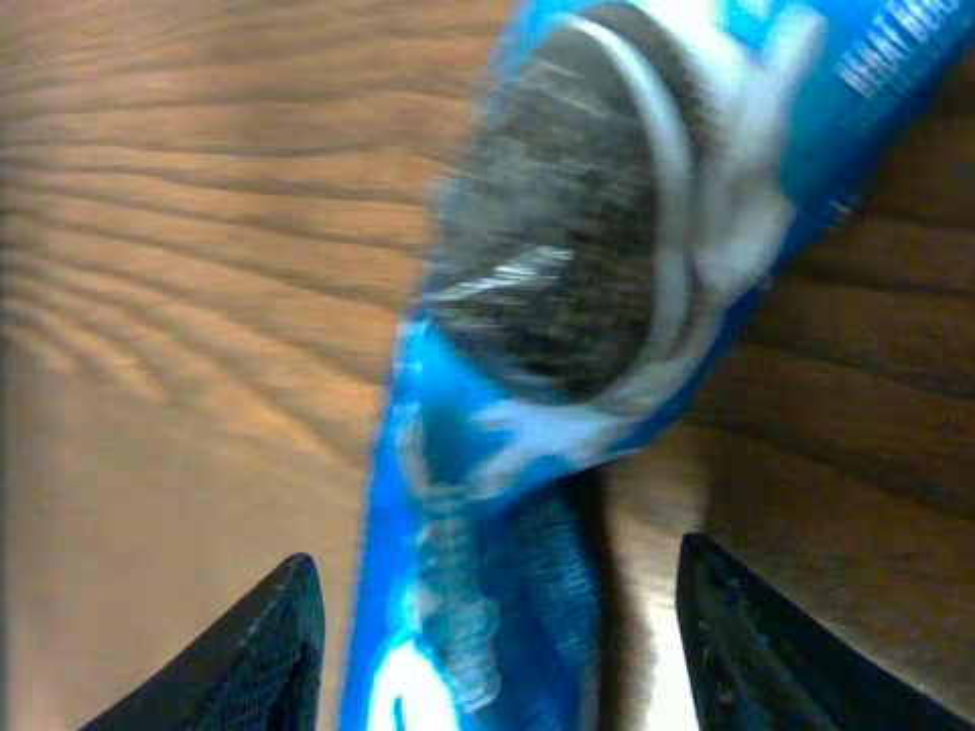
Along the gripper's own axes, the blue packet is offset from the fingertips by 2.2 cm right, 6.6 cm up and 0.1 cm forward.
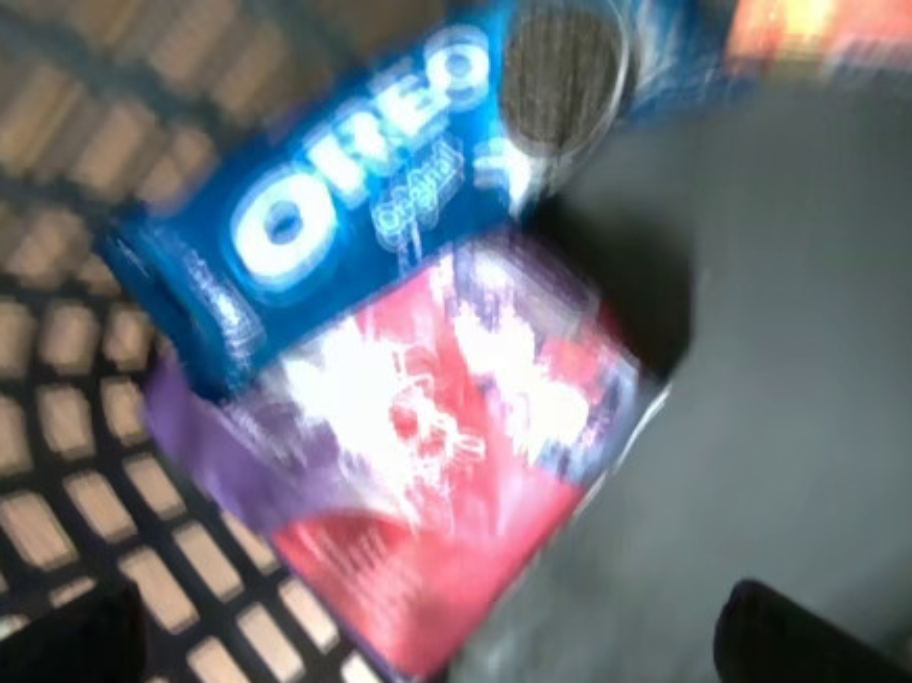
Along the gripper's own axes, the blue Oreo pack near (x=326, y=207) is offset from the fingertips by 2.8 cm left, 3.2 cm up and 11.9 cm forward.
